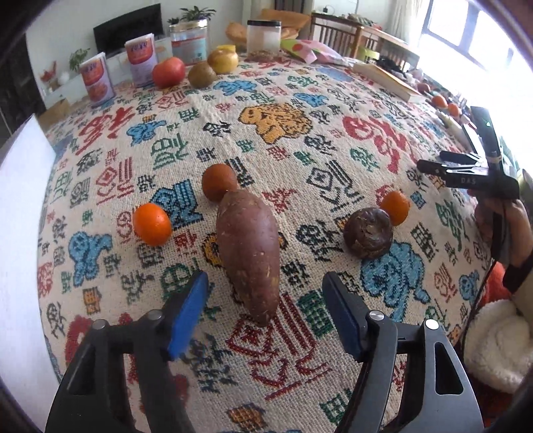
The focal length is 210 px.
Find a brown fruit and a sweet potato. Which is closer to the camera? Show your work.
Brown fruit: pixel (219, 179), depth ≈ 15.0 cm
Sweet potato: pixel (247, 227), depth ≈ 11.3 cm
Comparison: 11.3 < 15.0
Answer: sweet potato
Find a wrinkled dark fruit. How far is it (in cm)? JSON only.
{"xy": [367, 232], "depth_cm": 13.8}
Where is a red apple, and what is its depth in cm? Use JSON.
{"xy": [169, 72], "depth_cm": 27.7}
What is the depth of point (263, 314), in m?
0.108
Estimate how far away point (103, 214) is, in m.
0.158
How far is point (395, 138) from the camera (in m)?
0.254
